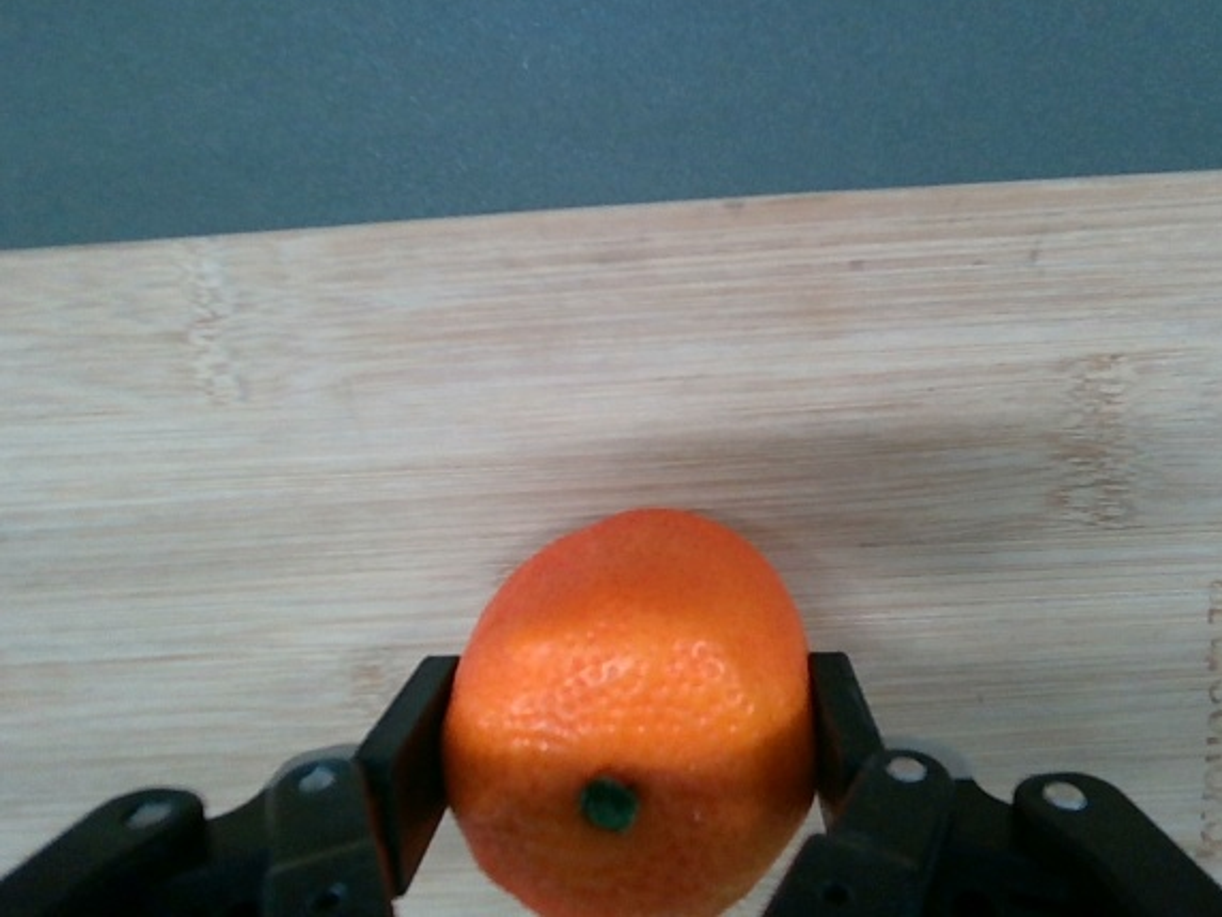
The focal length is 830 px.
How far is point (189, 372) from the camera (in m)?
0.17
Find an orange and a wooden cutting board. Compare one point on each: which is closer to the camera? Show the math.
Orange: pixel (629, 729), depth ≈ 12.4 cm
Wooden cutting board: pixel (1032, 430), depth ≈ 17.1 cm
Compare the depths: 12.4 < 17.1
Closer: orange
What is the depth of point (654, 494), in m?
0.18
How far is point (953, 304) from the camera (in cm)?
16.8
